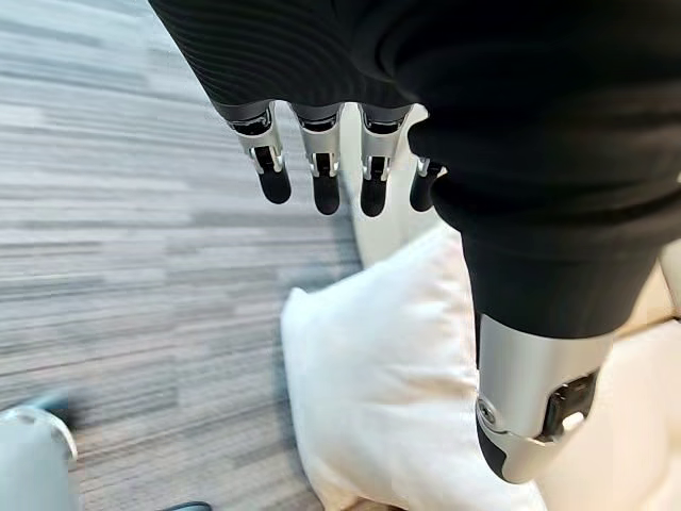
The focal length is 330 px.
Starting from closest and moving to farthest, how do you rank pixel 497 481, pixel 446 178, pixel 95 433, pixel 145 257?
pixel 446 178, pixel 497 481, pixel 95 433, pixel 145 257

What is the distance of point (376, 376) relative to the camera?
43.8cm

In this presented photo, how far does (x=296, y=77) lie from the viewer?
79mm

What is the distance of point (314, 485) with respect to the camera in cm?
58.9

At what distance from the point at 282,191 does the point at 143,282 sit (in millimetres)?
511

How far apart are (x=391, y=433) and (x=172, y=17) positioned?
0.45 metres

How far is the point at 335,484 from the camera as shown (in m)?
0.57

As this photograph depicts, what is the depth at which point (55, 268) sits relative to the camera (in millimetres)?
524

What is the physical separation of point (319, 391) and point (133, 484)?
0.999 ft

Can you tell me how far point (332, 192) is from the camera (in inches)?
7.46

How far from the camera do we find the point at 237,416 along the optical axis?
574 mm

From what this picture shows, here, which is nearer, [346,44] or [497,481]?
[346,44]

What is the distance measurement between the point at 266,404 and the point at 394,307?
33.5cm

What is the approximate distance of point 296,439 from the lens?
60.4 centimetres

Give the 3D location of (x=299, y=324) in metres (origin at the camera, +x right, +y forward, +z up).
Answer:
(-0.090, 0.608, -0.094)

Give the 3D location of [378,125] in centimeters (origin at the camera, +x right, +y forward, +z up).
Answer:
(1.2, 13.3, 6.0)

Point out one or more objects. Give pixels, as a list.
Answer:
- white cushion (394, 374)

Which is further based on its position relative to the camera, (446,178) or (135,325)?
(135,325)
